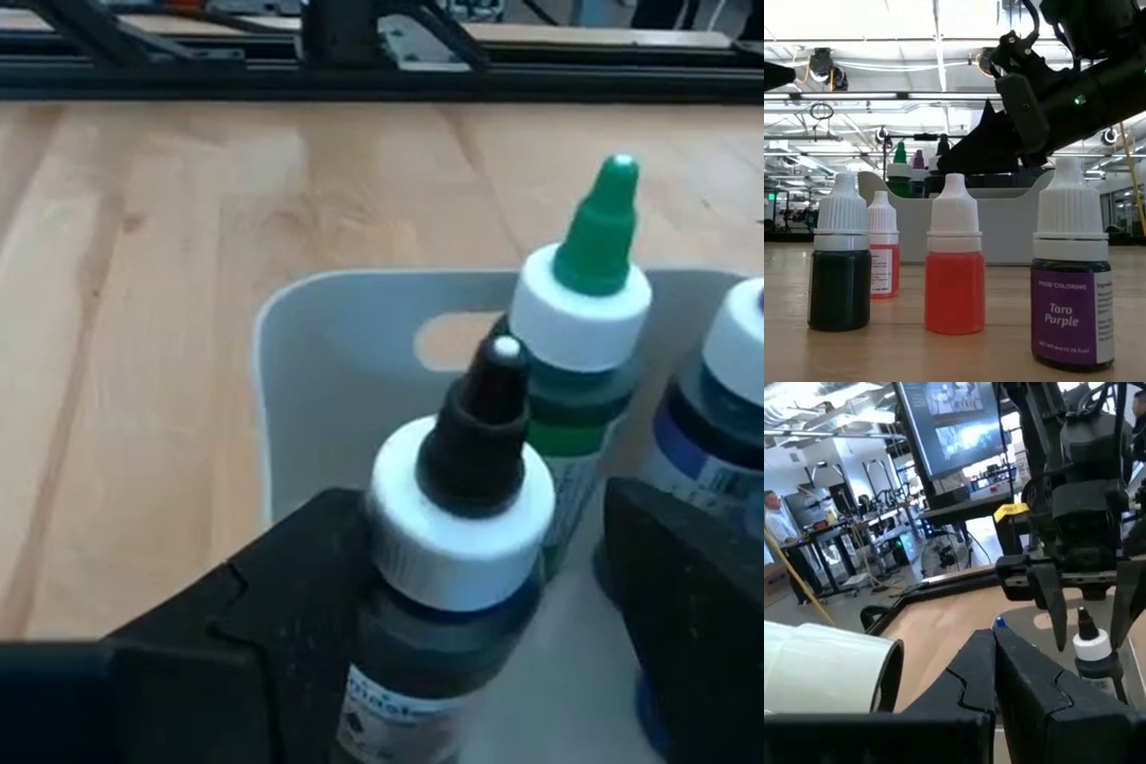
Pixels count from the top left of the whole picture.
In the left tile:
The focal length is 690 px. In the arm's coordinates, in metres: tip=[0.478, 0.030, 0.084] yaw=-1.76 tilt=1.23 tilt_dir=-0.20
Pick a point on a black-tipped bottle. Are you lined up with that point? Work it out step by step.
Black-tipped bottle: at (455, 534)
Spot straight below the gripper: (488, 502)
Offset right in the picture ≈ -0.007 m
Offset up in the picture ≈ -0.013 m
Picture right, in the arm's axes = (cos(yaw), sin(yaw)) = (cos(-1.76), sin(-1.76)) = (-0.188, -0.982)
Picture up, in the arm's axes = (-sin(yaw), cos(yaw)) = (0.982, -0.188)
Move = offset right * picture right + offset up * picture up = -0.007 * (-0.188, -0.982) + (-0.013) * (0.982, -0.188) = (-0.011, 0.009) m
Goal = tip + move = (0.478, 0.030) + (-0.011, 0.009) = (0.467, 0.039) m
Distance to move = sqrt((-0.011)^2 + 0.009^2) = 0.014 m
Lined up (within 0.02 m)? 0.014 < 0.02, so yes
